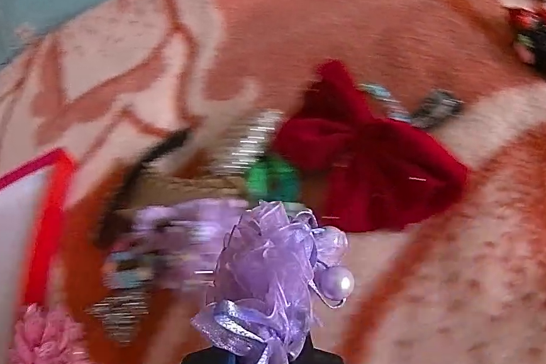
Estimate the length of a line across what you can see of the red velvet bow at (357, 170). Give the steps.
Physical size ≈ 6.7 cm
Opposite edges: (322, 214), (398, 121)
Size in pixels = √((398 - 322)² + (214 - 121)²) = 120 px
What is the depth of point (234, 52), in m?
0.386
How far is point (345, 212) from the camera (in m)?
0.207
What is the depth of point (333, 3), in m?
0.357
